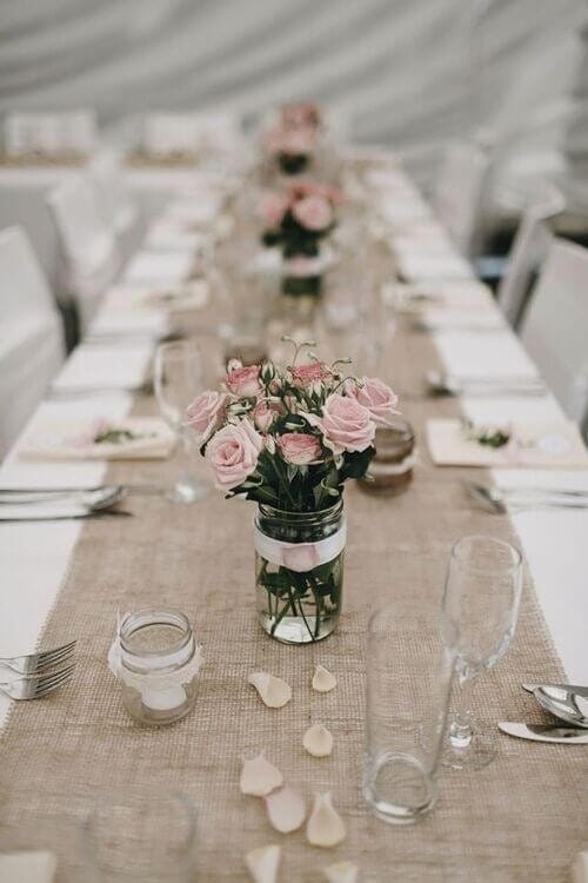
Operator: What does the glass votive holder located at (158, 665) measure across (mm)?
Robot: 71
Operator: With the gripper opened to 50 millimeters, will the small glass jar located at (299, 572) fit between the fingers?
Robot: No
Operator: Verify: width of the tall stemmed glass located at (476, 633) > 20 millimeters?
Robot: Yes
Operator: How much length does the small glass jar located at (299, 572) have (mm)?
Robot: 116
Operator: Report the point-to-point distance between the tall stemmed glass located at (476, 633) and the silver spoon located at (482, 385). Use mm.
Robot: 731
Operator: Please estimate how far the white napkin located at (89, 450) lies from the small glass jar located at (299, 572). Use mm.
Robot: 445
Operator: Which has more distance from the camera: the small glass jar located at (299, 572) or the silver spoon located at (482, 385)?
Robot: silver spoon
